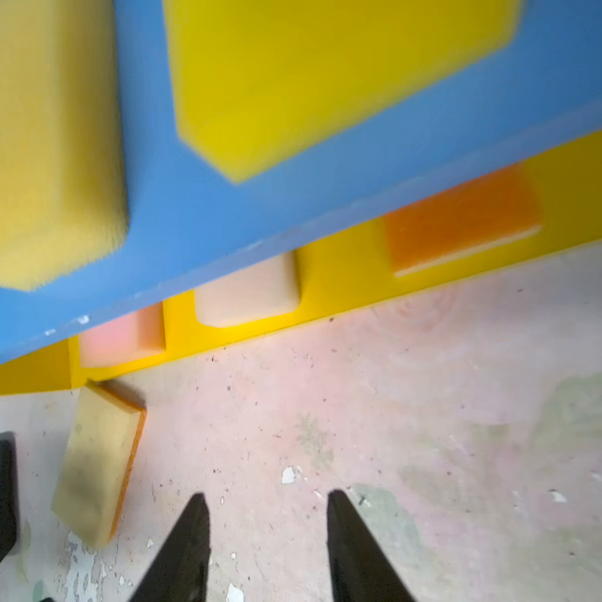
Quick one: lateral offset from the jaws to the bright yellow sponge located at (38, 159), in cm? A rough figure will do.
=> left by 7
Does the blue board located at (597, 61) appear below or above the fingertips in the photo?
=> above
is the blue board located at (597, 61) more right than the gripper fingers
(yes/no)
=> yes
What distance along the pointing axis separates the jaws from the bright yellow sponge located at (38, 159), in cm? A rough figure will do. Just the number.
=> 5
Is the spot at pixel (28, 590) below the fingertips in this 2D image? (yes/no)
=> yes
